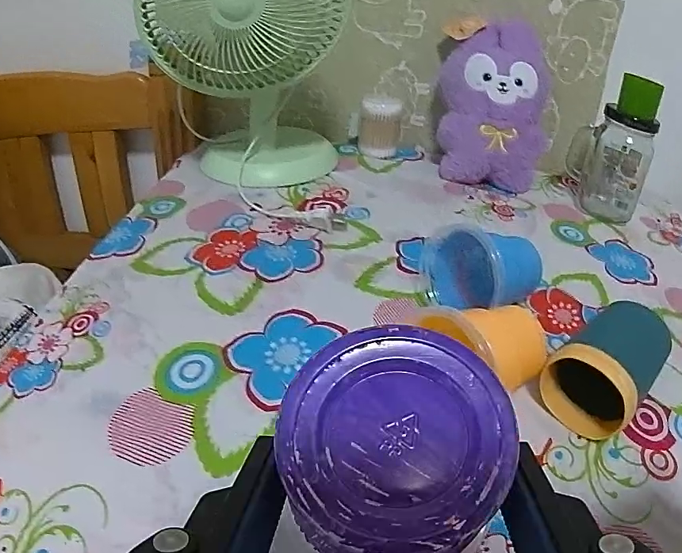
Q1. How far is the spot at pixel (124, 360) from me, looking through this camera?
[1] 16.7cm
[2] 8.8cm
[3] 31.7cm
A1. [3]

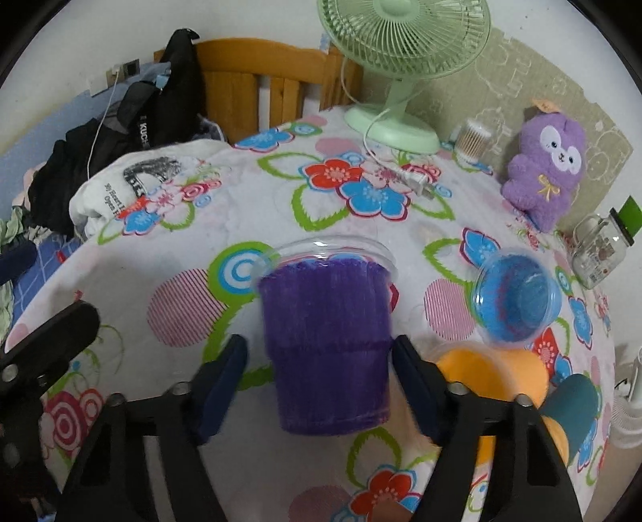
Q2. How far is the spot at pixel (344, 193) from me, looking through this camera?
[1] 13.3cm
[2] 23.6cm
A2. [2]

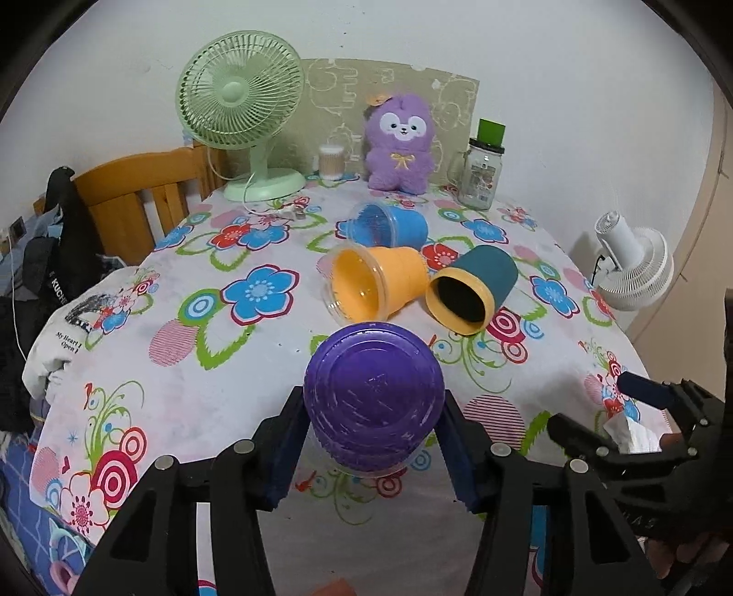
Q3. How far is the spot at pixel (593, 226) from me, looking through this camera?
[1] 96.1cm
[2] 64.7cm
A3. [2]

